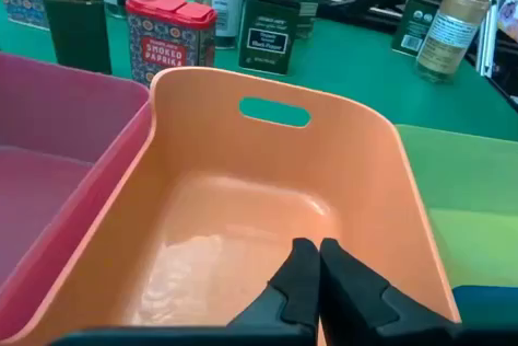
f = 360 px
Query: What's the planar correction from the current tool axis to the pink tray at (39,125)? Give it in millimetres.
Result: Move 163 mm left and 22 mm up.
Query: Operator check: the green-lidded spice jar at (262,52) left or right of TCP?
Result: It's left for the green-lidded spice jar at (262,52).
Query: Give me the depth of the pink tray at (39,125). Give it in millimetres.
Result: Looks like 221 mm.
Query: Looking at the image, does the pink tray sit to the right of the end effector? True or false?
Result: false
